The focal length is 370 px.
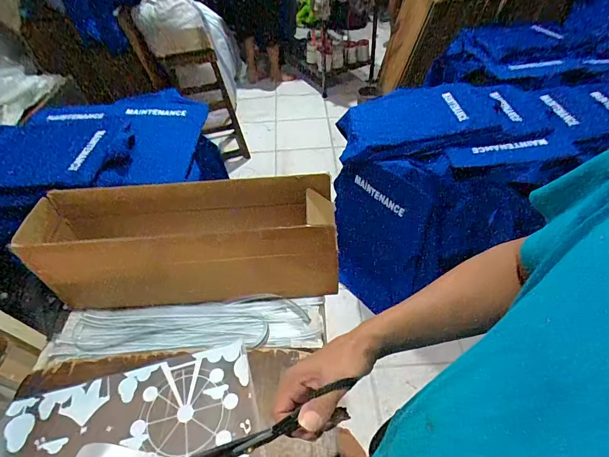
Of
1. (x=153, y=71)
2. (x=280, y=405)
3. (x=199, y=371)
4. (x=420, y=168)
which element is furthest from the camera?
(x=153, y=71)

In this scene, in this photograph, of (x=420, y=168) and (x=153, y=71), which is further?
(x=153, y=71)

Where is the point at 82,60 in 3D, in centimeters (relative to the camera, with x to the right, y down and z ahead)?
(-140.4, -105.9, 240.1)

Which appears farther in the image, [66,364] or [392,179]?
[392,179]

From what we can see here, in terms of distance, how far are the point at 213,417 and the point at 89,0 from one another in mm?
2407

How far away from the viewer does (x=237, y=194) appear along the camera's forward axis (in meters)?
0.794

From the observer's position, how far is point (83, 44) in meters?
2.329

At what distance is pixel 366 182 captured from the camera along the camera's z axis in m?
1.614

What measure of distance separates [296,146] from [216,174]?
98.3 centimetres

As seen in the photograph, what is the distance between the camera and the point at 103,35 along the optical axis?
2.265 meters

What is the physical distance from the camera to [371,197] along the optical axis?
1.628 meters

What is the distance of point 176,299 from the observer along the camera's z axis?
2.750ft

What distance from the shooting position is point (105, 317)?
0.826m

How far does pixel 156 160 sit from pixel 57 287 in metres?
1.057

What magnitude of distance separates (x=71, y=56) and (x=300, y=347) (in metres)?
2.551

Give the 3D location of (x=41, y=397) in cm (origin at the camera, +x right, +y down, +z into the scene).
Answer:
(-49.8, 32.2, 69.1)

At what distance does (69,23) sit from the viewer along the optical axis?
2256mm

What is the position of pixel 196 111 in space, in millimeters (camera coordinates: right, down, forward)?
(-529, -574, 1848)

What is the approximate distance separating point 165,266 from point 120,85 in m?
2.219

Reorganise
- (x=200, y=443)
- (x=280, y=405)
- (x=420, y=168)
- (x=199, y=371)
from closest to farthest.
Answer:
(x=280, y=405)
(x=200, y=443)
(x=199, y=371)
(x=420, y=168)

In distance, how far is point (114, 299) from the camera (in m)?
0.833

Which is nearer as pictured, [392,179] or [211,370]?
[211,370]

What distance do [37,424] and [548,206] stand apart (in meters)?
0.890
